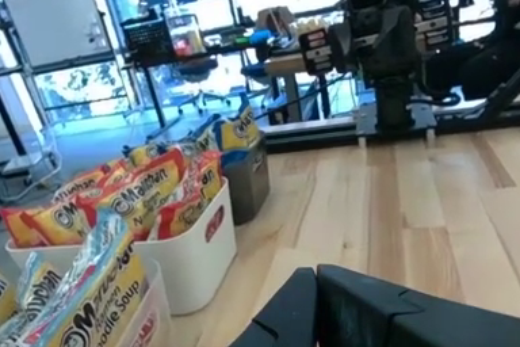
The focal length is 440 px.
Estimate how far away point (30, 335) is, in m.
0.232
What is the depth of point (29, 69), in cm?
337.1
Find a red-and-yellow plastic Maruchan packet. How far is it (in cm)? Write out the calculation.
Location: (26, 237)
Edge pixels: (21, 208), (21, 247)
Size in pixels = 247 − 208 = 39 px
Actual size ≈ 3.8 cm
Depth = focal length × actual size ÷ size in pixels = 440 × 3.8 ÷ 39 = 42.9 cm
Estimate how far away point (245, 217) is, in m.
0.558
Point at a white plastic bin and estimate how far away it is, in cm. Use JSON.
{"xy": [194, 255], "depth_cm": 39.5}
